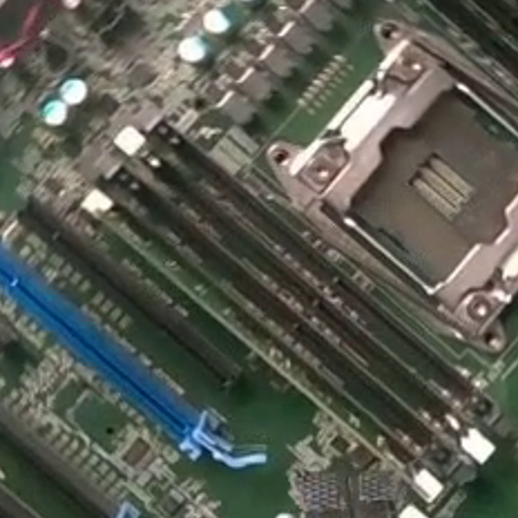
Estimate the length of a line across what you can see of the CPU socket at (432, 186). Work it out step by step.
True span ≈ 6.6 cm
Edge pixels: (376, 260), (494, 106)
Apparent span = √((494 − 376)² + (260 − 106)²) = 194 px
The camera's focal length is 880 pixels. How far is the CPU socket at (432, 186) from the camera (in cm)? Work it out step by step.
Depth = focal length × true span ÷ apparent span = 880 × 6.6 ÷ 194 = 29.9 cm
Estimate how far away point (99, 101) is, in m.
0.300
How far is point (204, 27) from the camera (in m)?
0.300
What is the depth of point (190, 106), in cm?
30.1
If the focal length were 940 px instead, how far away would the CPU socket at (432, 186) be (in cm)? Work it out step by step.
Depth = focal length × true span ÷ apparent span = 940 × 6.6 ÷ 194 = 32.0 cm
